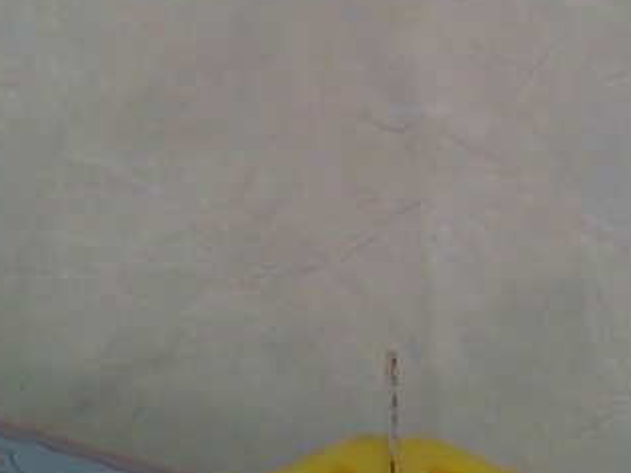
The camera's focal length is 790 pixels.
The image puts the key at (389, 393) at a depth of 16.2 cm.
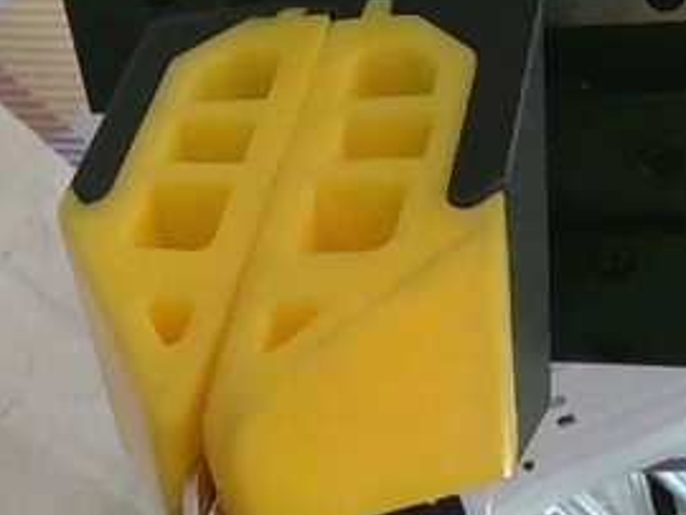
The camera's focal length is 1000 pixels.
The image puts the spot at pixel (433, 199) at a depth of 9.9 cm.
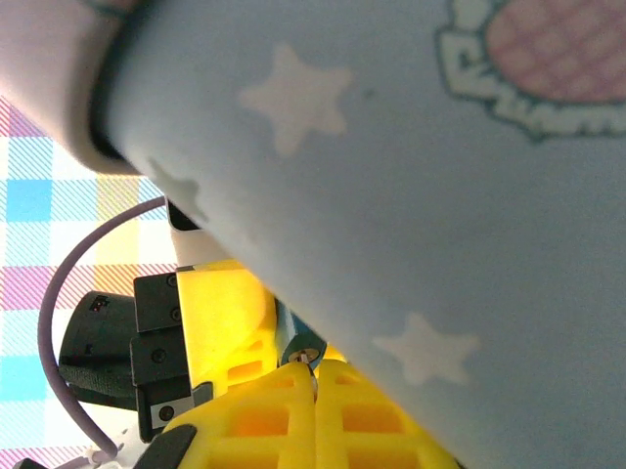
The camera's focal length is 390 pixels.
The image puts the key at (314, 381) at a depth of 7.9 cm.
